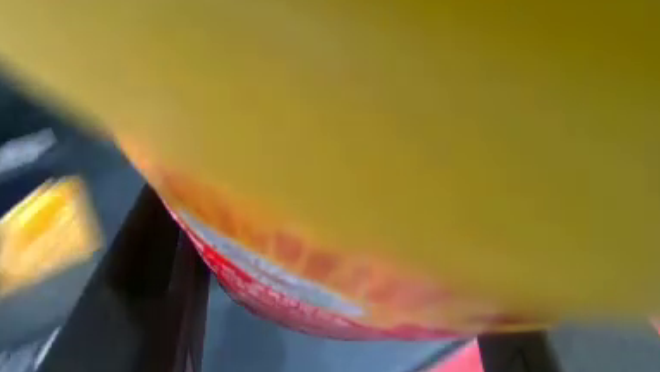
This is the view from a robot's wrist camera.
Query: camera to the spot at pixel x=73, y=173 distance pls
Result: The spot at pixel x=73, y=173 is at a depth of 0.378 metres.
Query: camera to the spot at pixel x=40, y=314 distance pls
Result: The spot at pixel x=40, y=314 is at a depth of 0.378 metres.
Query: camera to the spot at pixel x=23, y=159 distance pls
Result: The spot at pixel x=23, y=159 is at a depth of 0.351 metres.
